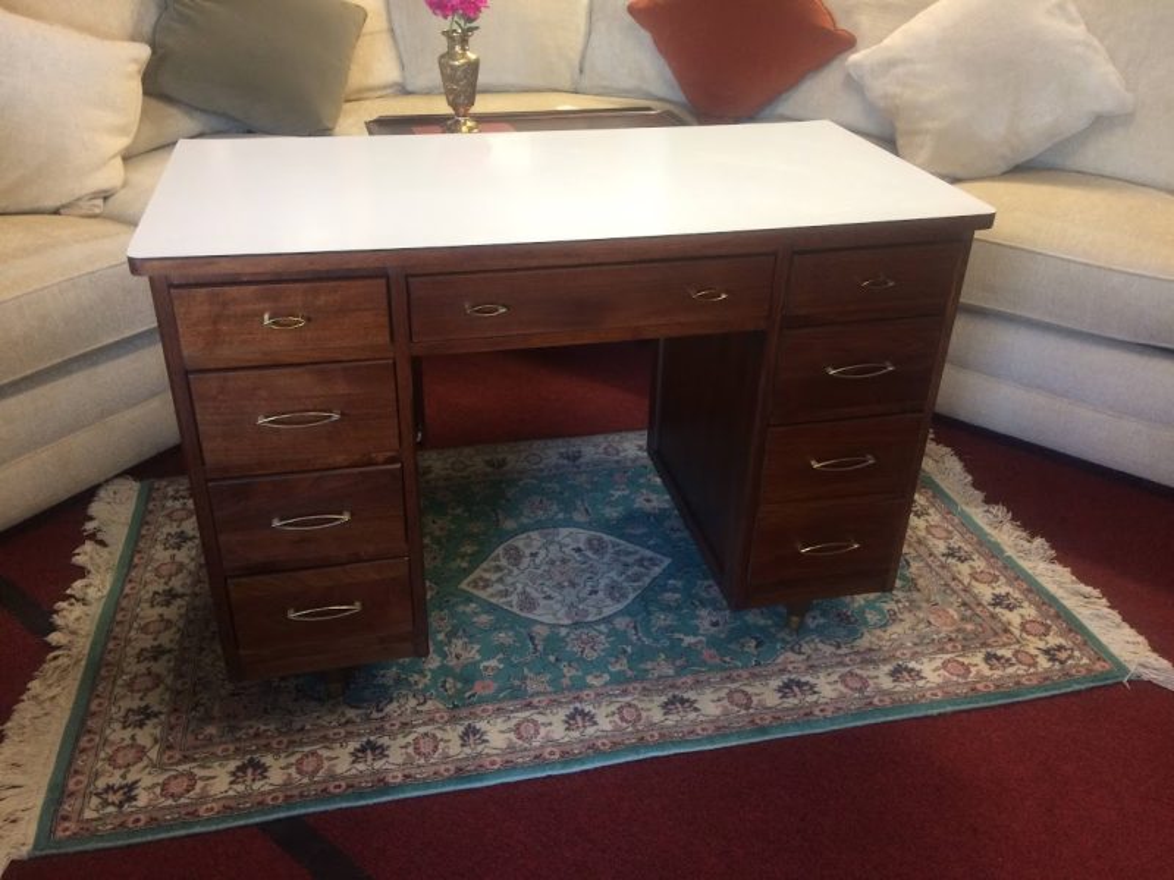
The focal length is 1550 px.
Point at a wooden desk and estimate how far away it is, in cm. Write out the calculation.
Position in the image: (546, 263)
Edges: (170, 380), (951, 310)
Size in the image = sqrt((951 - 170)^2 + (380 - 310)^2) = 784 px
Actual size ≈ 117.3 cm
Distance from the camera = focal length * actual size / size in the image = 1550 * 117.3 / 784 = 231.9 cm
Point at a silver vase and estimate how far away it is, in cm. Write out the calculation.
Position in the image: (460, 81)
Edges: (457, 31), (462, 134)
Size in the image = sqrt((462 - 457)^2 + (134 - 31)^2) = 103 px
Actual size ≈ 20.4 cm
Distance from the camera = focal length * actual size / size in the image = 1550 * 20.4 / 103 = 307.0 cm
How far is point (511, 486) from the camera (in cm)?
300.6
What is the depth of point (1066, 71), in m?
3.18
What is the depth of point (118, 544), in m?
2.79
